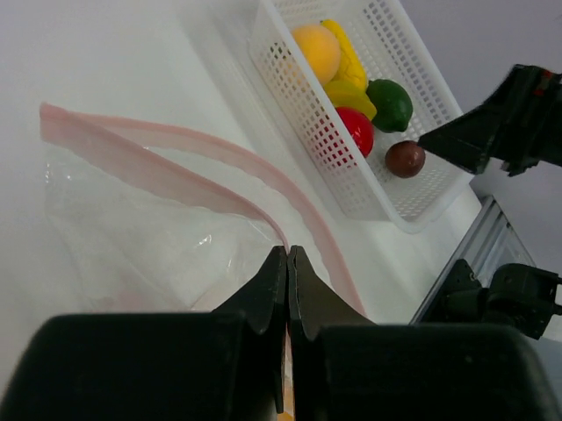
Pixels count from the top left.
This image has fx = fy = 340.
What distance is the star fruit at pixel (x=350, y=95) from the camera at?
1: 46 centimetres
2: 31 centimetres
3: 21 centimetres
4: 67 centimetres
1

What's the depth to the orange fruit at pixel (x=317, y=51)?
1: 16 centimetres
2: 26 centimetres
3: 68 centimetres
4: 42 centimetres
4

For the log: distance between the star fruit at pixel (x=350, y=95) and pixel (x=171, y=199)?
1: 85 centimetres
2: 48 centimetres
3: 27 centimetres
3

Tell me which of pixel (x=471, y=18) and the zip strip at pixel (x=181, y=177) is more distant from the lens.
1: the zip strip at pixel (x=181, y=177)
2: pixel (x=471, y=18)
2

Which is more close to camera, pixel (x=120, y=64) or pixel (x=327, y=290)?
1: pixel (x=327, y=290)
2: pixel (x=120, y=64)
1

